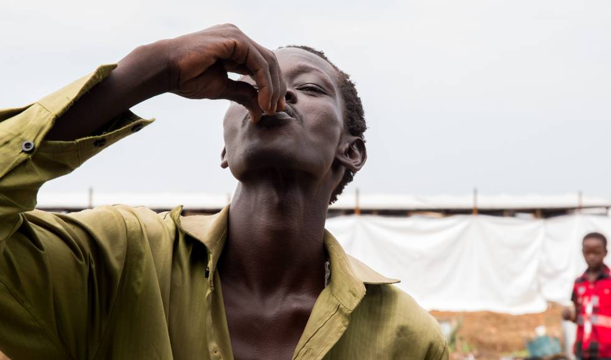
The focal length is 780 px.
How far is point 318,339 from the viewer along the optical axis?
2.31 metres

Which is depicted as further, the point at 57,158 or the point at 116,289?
the point at 116,289

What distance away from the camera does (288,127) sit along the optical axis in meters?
2.44

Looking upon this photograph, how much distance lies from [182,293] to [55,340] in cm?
42

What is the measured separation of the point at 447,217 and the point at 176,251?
550 inches

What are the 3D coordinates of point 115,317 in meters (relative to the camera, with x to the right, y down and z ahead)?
(-0.51, 0.37, 2.10)

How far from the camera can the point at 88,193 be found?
16766 millimetres

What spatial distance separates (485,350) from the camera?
1562cm

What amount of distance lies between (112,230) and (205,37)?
58 cm

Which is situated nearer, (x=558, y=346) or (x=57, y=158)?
(x=57, y=158)

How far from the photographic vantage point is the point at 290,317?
94.7 inches

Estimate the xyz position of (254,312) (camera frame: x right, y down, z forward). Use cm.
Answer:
(-15, 40, 237)

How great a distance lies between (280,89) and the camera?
209 cm

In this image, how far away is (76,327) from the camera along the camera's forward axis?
6.56ft

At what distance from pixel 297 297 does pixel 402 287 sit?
41.1ft

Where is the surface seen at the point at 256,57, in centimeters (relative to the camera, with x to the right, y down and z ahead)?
(-12, -31, 195)

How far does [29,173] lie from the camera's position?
166 centimetres

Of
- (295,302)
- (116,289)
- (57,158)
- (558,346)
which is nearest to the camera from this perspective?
(57,158)

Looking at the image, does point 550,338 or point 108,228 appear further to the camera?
point 550,338

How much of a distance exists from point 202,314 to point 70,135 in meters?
0.71

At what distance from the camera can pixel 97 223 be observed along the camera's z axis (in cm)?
205

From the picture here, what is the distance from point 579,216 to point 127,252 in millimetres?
14560

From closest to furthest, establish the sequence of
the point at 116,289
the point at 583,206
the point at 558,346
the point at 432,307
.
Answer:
the point at 116,289
the point at 558,346
the point at 432,307
the point at 583,206
